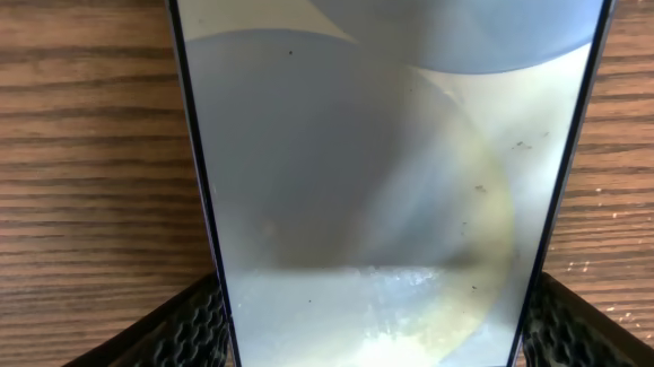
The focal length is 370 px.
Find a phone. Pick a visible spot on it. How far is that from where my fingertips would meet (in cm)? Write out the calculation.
Where the fingertips would meet: at (358, 295), depth ~ 9.5 cm
Phone: at (387, 77), depth ~ 6.9 cm
Forward = object depth - fingertip depth = 6.9 - 9.5 = -2.6 cm
Right of the fingertips ~ 0.6 cm
Down from the fingertips ~ -5.0 cm
Straight-line distance = sqrt(forward**2 + right**2 + down**2) = sqrt((-2.6)**2 + 0.6**2 + (-5.0)**2) = 5.7 cm
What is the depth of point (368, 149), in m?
0.074
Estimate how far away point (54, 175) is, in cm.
8.7
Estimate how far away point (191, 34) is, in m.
0.065
